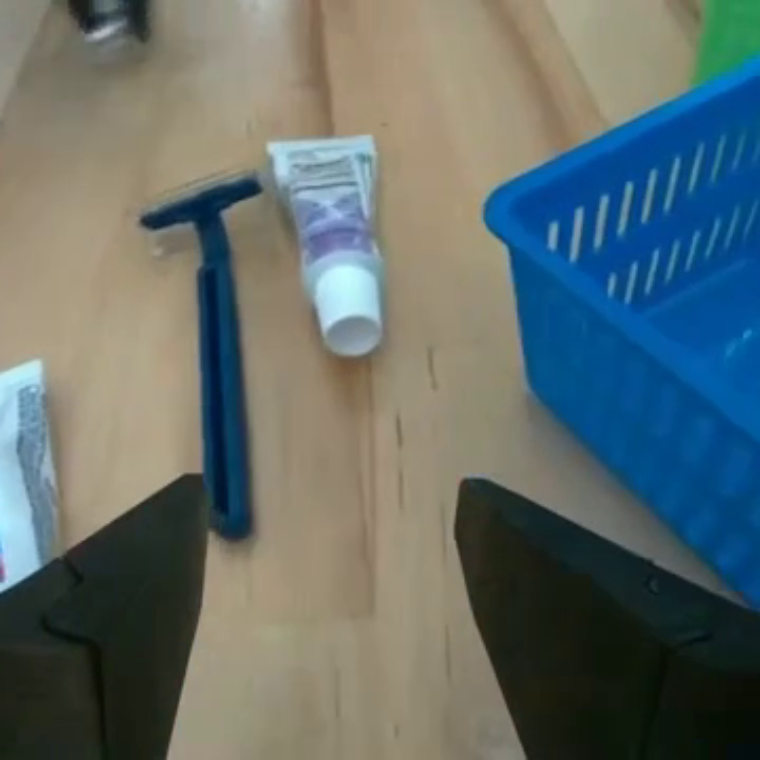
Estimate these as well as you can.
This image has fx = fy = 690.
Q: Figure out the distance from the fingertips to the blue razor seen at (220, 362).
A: 8.3 cm.
